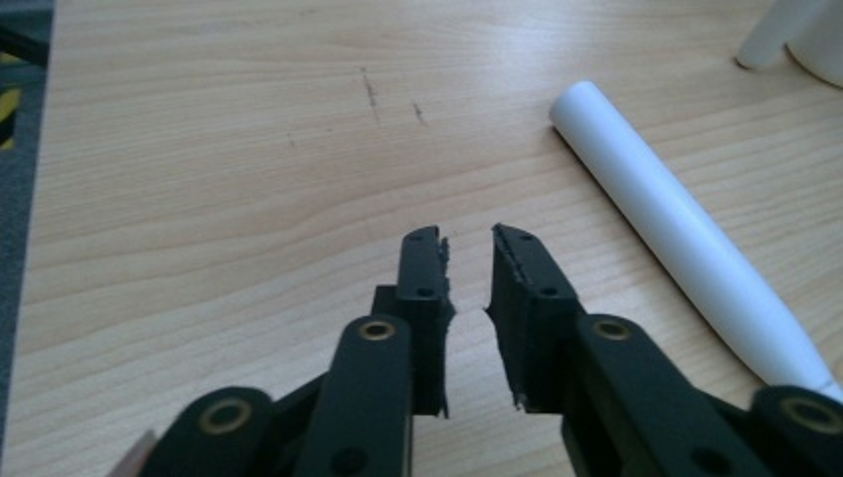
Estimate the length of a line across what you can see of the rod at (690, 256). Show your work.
True span ~ 2.5 cm
Edge pixels: (671, 273), (721, 231)
Apparent span = sqrt((721 - 671)**2 + (273 - 231)**2) = 65 px
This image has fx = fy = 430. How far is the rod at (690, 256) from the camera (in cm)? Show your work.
Distance from the camera = focal length * true span / apparent span = 430 * 2.5 / 65 = 16.5 cm
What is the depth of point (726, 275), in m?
0.162
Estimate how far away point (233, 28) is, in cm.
23.8
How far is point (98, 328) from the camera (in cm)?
15.0
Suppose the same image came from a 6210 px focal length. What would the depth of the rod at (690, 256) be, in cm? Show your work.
Distance from the camera = focal length * true span / apparent span = 6210 * 2.5 / 65 = 238.8 cm
